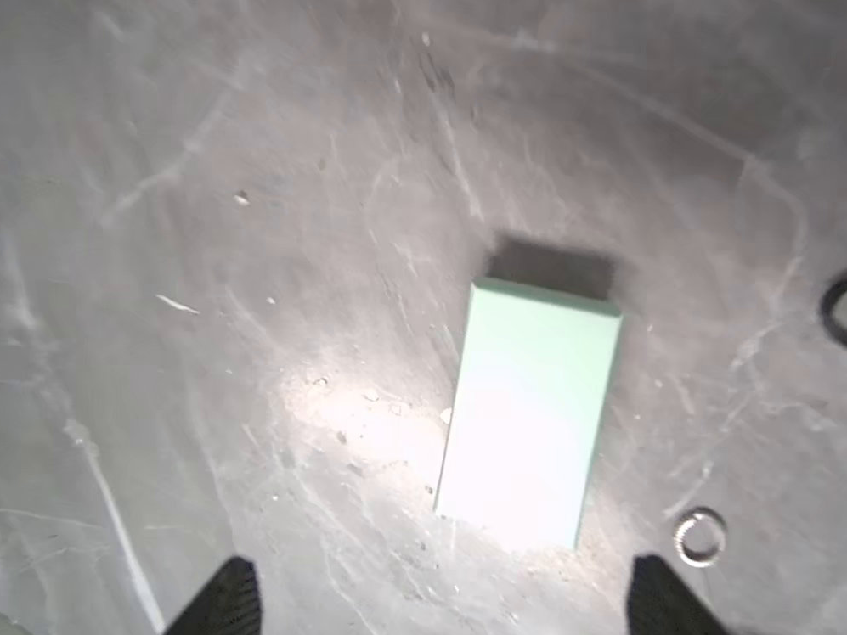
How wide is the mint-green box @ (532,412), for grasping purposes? 4.9 centimeters
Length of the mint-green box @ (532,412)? 8.3 centimeters
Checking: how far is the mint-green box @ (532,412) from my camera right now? 19.5 centimeters
